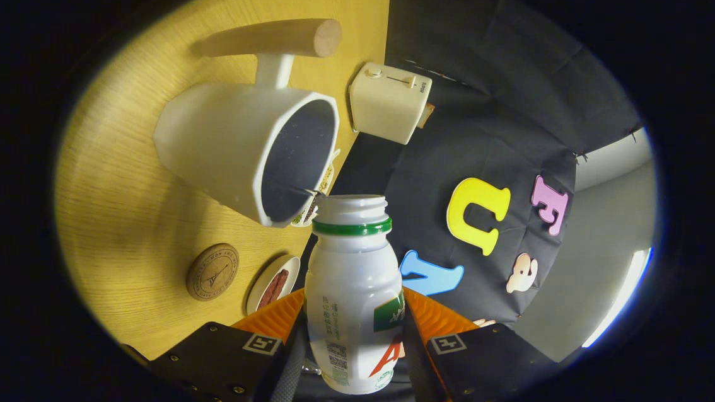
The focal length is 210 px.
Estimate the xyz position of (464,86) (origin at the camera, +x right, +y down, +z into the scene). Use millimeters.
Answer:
(562, -707, 822)

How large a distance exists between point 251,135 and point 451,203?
0.824m

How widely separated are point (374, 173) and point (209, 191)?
710mm

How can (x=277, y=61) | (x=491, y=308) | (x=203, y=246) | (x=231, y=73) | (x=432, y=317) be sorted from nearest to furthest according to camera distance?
(x=277, y=61) < (x=432, y=317) < (x=231, y=73) < (x=203, y=246) < (x=491, y=308)

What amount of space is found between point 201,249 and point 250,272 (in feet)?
0.534

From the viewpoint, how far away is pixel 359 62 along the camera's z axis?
0.366 m

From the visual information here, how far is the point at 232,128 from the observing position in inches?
2.81

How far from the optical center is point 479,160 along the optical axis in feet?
2.661

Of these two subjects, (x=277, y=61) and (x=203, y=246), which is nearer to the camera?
(x=277, y=61)

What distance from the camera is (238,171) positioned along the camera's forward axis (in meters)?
0.071

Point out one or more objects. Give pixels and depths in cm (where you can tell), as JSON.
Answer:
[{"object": "cream toaster", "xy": [389, 102], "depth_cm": 39.2}, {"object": "wooden handle", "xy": [277, 38]}, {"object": "white cup", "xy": [252, 149], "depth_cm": 6.8}, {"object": "small white plate", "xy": [273, 283]}, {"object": "wooden table", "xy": [126, 200]}, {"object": "round cork coaster", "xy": [212, 271], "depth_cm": 18.6}]

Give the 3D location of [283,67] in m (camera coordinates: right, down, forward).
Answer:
(-0.035, -0.074, 0.074)

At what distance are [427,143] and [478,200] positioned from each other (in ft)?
1.163

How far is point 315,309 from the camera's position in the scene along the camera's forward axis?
0.092m

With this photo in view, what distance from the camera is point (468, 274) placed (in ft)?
2.417

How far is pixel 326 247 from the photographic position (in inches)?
3.75

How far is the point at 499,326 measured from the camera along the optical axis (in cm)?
6.2

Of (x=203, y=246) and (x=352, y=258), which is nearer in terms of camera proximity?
(x=352, y=258)
